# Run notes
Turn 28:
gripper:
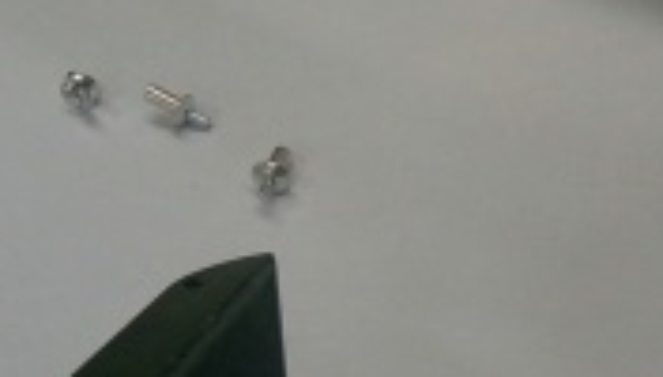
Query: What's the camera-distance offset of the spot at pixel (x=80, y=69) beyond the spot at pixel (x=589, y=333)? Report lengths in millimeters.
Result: 95 mm.
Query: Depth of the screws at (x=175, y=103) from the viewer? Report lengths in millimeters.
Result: 229 mm.
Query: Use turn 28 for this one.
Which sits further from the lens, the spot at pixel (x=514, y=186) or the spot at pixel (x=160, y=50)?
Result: The spot at pixel (x=160, y=50).
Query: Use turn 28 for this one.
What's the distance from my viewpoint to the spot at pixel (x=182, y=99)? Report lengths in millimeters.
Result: 230 mm.
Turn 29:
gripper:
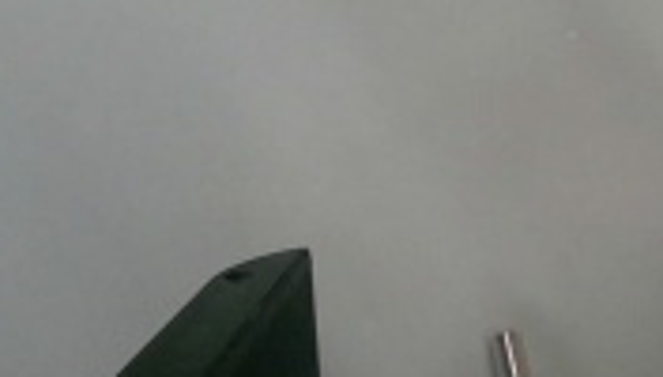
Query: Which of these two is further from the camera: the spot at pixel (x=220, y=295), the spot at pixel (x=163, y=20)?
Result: The spot at pixel (x=163, y=20).
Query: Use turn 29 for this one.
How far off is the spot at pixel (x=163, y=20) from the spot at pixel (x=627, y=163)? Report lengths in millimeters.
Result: 83 mm.
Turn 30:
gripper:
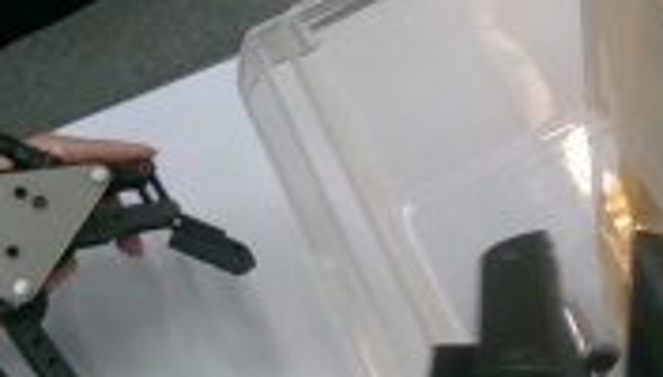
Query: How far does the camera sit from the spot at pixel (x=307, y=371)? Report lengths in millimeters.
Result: 445 mm.
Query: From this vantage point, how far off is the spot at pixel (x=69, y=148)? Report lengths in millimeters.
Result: 400 mm.
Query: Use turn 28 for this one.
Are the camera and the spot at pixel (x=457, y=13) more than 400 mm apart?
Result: No.
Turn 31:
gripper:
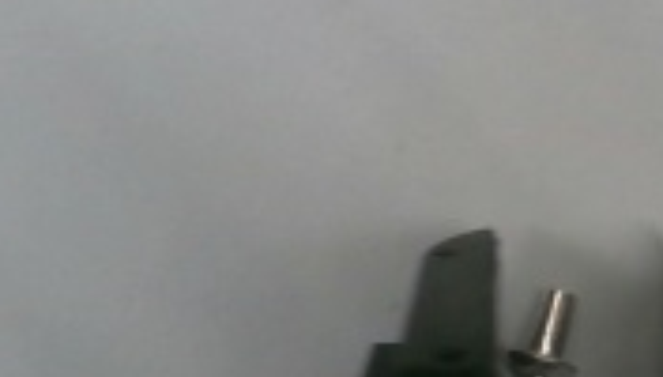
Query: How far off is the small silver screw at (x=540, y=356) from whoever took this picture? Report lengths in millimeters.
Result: 103 mm.
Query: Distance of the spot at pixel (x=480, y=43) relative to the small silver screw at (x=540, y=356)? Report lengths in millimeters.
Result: 45 mm.
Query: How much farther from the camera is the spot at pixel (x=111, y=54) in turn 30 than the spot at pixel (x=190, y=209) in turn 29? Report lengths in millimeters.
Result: 1270 mm.
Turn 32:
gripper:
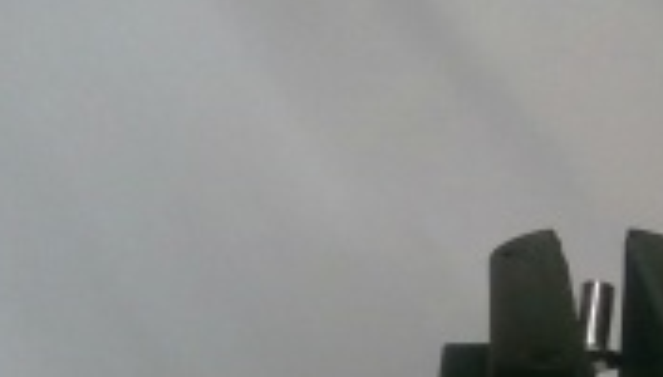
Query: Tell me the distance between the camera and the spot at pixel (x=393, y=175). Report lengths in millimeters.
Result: 213 mm.
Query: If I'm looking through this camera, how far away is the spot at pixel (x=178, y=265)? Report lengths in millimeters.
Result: 227 mm.
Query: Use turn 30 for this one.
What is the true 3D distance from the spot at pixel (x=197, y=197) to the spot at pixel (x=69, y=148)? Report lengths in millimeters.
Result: 128 mm.
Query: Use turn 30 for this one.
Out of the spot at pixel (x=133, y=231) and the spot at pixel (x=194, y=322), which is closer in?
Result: The spot at pixel (x=133, y=231).
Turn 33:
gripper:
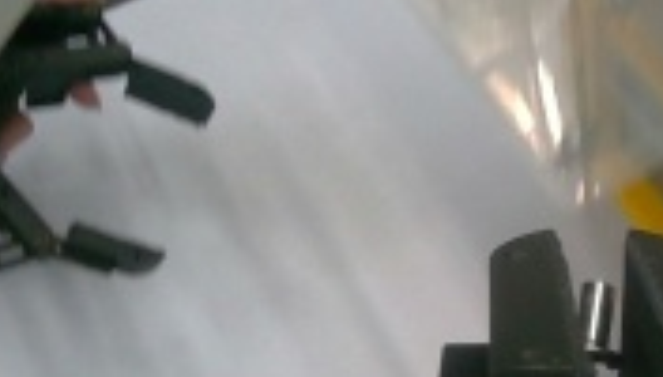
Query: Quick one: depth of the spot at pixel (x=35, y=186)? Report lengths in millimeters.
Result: 517 mm.
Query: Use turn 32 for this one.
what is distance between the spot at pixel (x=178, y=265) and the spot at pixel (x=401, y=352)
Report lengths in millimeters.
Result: 66 mm.
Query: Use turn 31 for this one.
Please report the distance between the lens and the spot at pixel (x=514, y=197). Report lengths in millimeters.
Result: 112 mm.
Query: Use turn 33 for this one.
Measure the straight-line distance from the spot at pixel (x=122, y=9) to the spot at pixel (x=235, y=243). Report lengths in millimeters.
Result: 202 mm.
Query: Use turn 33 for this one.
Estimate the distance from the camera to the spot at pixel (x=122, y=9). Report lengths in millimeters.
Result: 579 mm.
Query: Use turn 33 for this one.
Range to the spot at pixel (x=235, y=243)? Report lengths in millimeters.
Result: 459 mm.
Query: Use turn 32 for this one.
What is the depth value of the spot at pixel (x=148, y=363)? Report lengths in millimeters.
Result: 220 mm.
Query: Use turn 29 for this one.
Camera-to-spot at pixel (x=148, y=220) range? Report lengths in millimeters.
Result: 145 mm.
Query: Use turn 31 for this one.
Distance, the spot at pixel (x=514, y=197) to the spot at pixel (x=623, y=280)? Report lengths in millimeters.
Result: 19 mm.
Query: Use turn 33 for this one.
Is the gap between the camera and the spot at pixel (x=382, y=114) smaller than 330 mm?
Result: No.
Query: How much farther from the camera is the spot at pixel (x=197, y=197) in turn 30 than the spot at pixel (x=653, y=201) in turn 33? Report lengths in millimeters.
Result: 149 mm.
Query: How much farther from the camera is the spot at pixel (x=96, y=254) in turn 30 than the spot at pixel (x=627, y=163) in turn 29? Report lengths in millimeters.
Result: 390 mm.
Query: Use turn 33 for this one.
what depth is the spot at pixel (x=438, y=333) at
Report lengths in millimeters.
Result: 397 mm.
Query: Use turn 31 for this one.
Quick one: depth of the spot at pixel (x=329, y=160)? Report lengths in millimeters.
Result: 119 mm.
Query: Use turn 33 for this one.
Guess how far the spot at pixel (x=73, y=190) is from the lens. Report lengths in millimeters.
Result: 507 mm.
